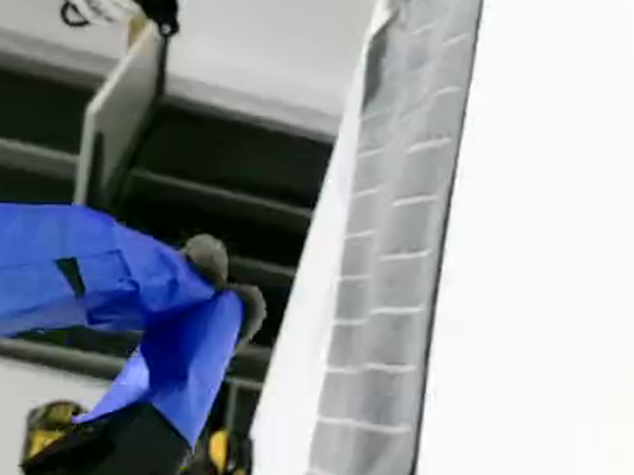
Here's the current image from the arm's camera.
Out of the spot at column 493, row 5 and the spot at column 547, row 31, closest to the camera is the spot at column 547, row 31.
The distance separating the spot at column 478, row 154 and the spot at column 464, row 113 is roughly 1.5 inches.
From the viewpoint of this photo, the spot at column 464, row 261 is 12.9 inches away.
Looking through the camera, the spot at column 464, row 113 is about 14.5 inches away.
